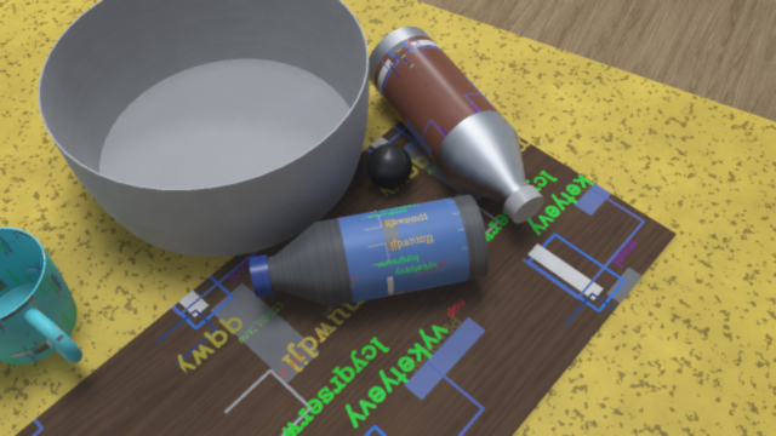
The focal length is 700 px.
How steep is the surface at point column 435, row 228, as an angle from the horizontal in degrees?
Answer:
about 12°
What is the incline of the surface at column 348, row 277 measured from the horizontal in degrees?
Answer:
about 55°
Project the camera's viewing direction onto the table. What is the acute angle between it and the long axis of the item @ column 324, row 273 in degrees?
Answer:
about 78°
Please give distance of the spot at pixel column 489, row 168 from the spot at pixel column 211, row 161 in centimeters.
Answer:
about 25 centimetres
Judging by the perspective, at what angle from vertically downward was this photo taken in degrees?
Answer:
about 35°
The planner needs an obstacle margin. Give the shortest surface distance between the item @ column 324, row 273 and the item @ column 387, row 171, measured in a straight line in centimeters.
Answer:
about 4 centimetres
